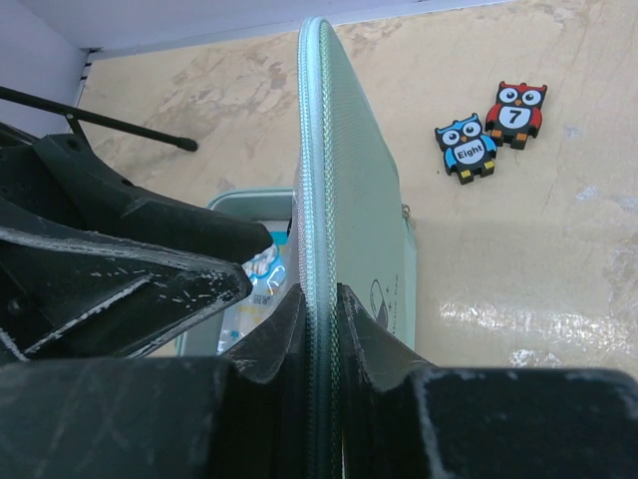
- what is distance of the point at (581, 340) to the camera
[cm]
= 35.4
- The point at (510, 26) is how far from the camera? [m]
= 0.457
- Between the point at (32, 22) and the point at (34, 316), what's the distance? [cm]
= 78.4
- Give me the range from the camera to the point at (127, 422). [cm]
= 3.1
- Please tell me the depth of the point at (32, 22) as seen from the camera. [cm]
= 67.4
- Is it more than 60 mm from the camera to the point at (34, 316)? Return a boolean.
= True
